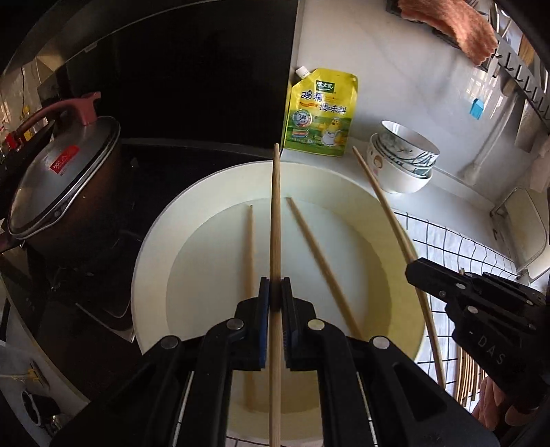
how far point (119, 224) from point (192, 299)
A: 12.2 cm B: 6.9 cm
A: 12.2 cm
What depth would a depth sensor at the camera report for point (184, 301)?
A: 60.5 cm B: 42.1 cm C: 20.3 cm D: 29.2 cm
C: 20.3 cm
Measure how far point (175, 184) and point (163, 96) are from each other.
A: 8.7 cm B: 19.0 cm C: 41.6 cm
B: 19.0 cm
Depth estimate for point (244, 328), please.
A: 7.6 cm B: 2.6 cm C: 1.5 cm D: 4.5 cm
A: 7.6 cm
